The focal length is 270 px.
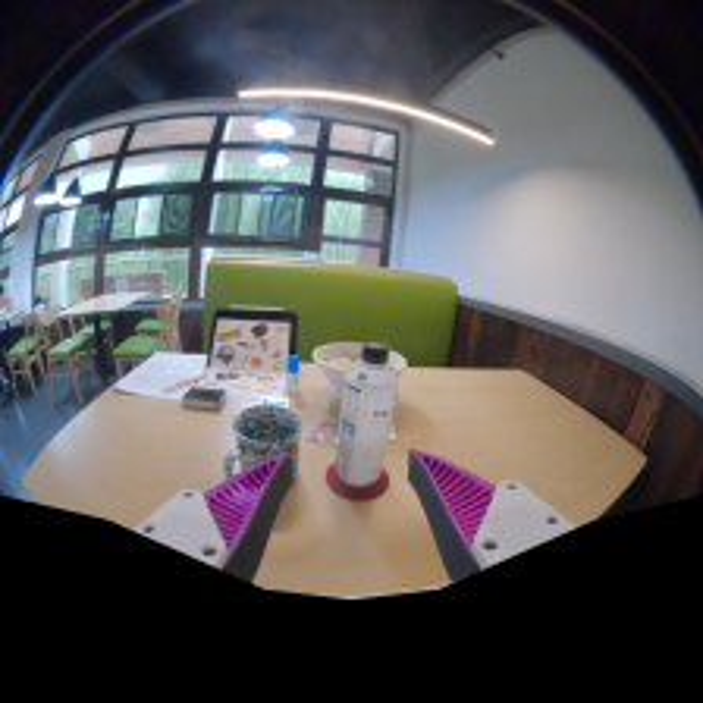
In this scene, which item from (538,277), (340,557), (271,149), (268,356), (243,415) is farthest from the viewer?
(271,149)

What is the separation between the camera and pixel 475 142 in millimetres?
1454

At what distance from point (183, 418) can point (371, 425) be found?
35.8 centimetres

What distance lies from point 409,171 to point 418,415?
3.189 meters

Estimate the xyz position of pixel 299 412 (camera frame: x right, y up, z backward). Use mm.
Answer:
(-105, -123, -523)

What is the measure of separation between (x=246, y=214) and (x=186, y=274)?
3.151 feet

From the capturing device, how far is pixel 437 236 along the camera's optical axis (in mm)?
2178

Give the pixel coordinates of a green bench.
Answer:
(353, 312)

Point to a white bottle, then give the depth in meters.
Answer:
(362, 437), 0.313 meters

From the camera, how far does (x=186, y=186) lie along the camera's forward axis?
223.5 centimetres

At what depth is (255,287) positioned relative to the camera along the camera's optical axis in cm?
122.6

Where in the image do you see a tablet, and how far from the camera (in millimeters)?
(252, 340), 718 millimeters

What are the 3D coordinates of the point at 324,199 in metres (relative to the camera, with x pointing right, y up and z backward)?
(-0.333, 1.763, -2.857)

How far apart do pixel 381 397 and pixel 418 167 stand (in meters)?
3.085

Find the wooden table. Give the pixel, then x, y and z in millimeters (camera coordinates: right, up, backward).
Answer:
[535, 425], at (439, -182, -536)

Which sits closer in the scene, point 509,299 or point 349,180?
point 509,299

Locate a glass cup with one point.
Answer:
(271, 431)

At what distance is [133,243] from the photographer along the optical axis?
2.188 m

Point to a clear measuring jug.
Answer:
(362,375)

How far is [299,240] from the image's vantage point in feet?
9.661

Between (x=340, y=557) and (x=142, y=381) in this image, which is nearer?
(x=340, y=557)

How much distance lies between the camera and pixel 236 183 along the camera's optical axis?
2.477 meters

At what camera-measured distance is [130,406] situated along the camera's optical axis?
0.410 meters
